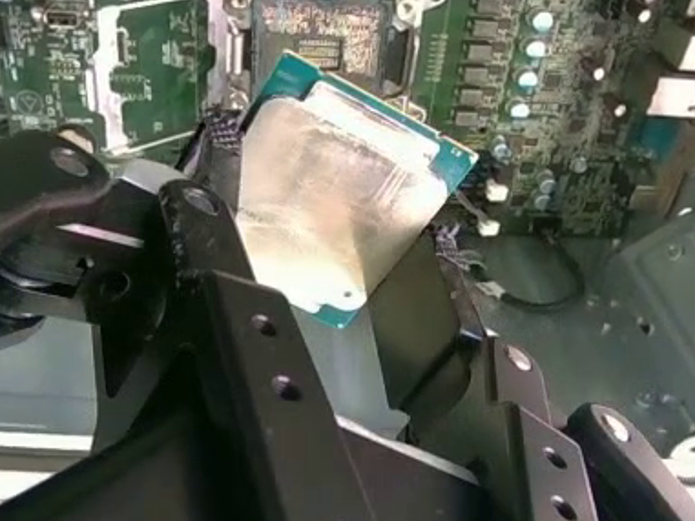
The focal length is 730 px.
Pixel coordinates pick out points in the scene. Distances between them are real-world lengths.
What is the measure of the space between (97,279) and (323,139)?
0.054m

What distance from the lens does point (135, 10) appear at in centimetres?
29.9

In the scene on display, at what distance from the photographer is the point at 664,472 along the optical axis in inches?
4.38

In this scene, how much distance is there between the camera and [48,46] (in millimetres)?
305

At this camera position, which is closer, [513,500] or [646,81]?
[513,500]

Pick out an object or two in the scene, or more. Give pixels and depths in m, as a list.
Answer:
- cpu cover [148, 64]: 0.313 m

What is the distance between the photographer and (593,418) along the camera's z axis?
4.55 inches

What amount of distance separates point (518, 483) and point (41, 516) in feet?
0.179

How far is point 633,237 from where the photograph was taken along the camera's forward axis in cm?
36.8

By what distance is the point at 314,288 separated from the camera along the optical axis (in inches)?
6.24

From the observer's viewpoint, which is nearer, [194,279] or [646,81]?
[194,279]

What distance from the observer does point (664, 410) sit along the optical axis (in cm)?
28.3

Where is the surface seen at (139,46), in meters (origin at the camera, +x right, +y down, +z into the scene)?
(-0.091, -0.094, 0.308)

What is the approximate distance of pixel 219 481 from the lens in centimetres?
7.1

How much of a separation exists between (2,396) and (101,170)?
0.183 meters

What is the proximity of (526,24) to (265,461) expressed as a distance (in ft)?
0.944

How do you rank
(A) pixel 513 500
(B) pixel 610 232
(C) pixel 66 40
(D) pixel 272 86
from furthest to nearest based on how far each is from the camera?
1. (B) pixel 610 232
2. (C) pixel 66 40
3. (D) pixel 272 86
4. (A) pixel 513 500

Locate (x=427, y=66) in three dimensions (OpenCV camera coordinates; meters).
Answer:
(0.035, -0.086, 0.323)
